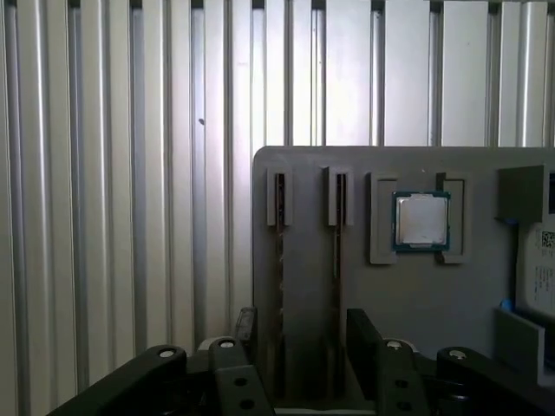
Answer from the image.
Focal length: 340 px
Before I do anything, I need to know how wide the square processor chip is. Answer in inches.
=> roughly 1.4 inches
